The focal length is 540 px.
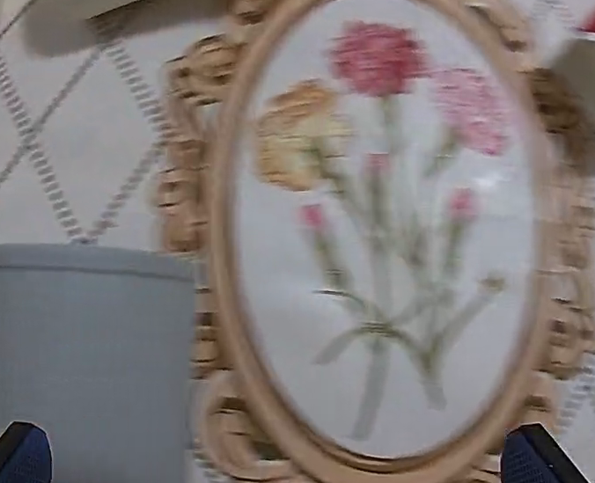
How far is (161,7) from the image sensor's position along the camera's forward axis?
25.2 cm

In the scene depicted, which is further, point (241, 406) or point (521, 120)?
point (521, 120)

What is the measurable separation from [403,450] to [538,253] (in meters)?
0.112

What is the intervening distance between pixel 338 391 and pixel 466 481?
0.246 ft

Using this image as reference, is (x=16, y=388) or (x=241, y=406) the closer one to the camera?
(x=16, y=388)

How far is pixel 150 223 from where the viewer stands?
0.233 metres

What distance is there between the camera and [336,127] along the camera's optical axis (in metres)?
0.247

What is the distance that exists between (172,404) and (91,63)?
171 millimetres

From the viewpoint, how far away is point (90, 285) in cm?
14.8

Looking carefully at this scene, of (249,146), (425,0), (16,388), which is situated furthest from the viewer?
(425,0)

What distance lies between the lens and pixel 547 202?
248 millimetres

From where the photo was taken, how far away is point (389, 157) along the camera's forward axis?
0.246m

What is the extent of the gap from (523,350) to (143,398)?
17.1cm

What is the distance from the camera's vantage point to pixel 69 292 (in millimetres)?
146

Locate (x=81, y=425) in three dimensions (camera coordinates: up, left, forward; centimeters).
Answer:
(-5.4, 6.4, 14.5)

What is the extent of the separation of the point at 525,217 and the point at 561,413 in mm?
96

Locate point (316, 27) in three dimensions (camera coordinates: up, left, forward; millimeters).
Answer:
(106, -10, 255)

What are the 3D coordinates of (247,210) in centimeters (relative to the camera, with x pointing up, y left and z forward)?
(1.3, 2.2, 23.7)

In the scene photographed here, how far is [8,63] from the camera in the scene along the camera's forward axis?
0.241m

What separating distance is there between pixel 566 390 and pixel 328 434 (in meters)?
0.118

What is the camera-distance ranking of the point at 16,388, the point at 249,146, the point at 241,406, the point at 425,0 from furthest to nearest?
the point at 425,0 → the point at 249,146 → the point at 241,406 → the point at 16,388

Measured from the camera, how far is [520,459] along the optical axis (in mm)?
103
